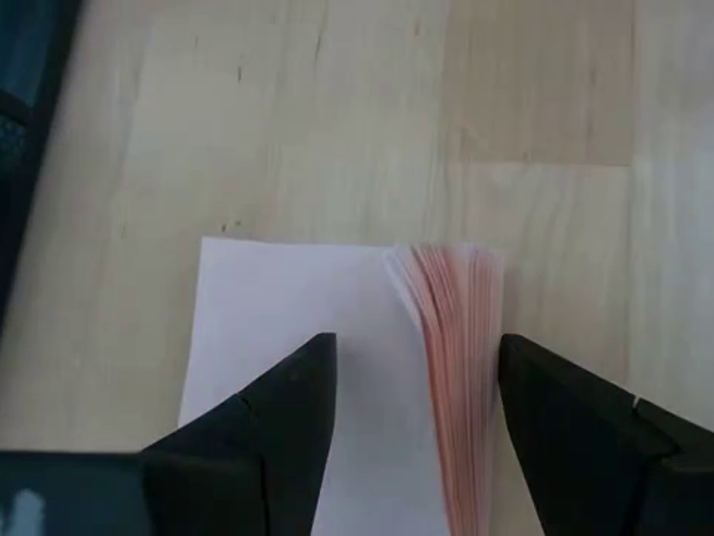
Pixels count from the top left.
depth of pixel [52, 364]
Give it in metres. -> 0.140 m
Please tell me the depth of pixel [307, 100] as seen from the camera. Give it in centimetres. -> 13.8 cm
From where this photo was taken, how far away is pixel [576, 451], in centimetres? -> 7.1 cm
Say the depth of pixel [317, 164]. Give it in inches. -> 5.3 in
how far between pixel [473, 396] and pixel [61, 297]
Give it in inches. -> 4.8 in
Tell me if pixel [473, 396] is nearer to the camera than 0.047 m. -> no
